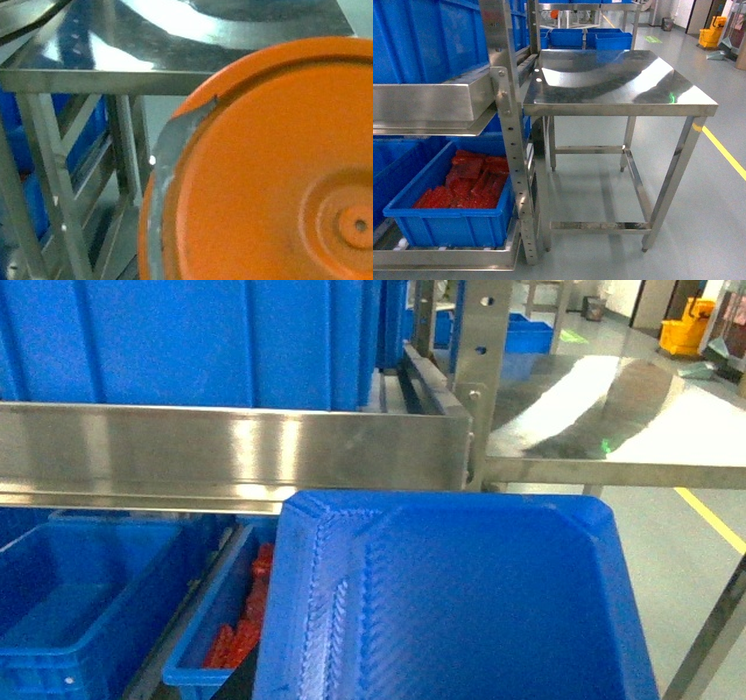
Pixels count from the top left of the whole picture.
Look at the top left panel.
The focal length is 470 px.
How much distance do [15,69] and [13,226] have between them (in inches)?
9.82

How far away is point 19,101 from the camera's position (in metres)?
0.713

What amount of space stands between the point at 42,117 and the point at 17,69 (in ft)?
0.294

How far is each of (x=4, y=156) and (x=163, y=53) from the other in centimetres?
27.9

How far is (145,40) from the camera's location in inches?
30.87

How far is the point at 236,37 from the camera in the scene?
0.787m

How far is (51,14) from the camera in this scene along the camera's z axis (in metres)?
0.911

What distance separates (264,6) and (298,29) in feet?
0.455

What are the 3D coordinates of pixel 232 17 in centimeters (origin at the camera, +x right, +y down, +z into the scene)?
(8.9, -23.4, 87.3)

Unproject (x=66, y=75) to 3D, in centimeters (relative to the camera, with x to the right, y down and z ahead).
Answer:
(-16.9, -9.2, 68.2)

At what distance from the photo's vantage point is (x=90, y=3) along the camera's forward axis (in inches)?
37.32

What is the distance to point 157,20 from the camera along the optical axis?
0.867 metres

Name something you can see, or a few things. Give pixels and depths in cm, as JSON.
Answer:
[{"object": "round orange cap", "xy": [366, 223], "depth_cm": 7.8}]

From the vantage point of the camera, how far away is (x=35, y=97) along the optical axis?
0.717m

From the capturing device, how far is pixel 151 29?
0.826 m
